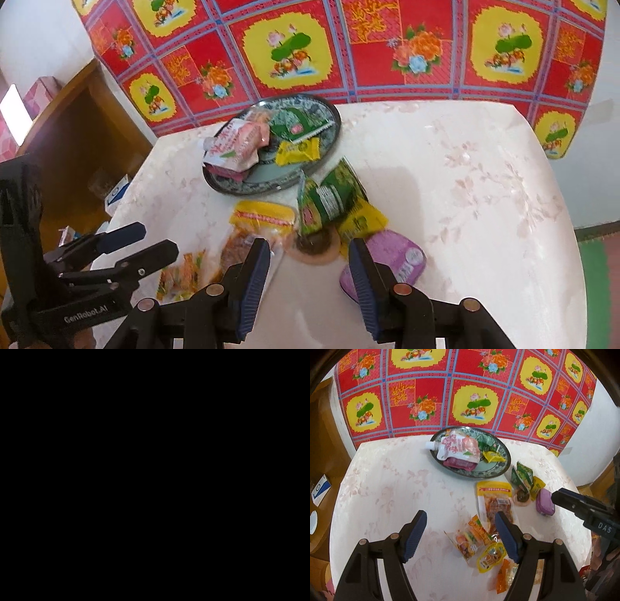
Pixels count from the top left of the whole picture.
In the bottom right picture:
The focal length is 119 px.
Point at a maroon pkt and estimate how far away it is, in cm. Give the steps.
Pixel: (460, 464)
Opposite edges: (445, 460), (475, 468)
Span in pixels = √((475 − 445)² + (468 − 460)²) = 31 px
Physical span ≈ 5.4 cm
Distance = focal length × physical span / span in pixels = 119 × 5.4 / 31 = 20.7 cm
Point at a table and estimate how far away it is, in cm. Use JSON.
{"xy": [387, 484], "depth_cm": 17.7}
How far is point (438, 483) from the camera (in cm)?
19.5
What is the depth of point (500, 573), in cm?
11.6
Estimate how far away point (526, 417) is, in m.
0.282
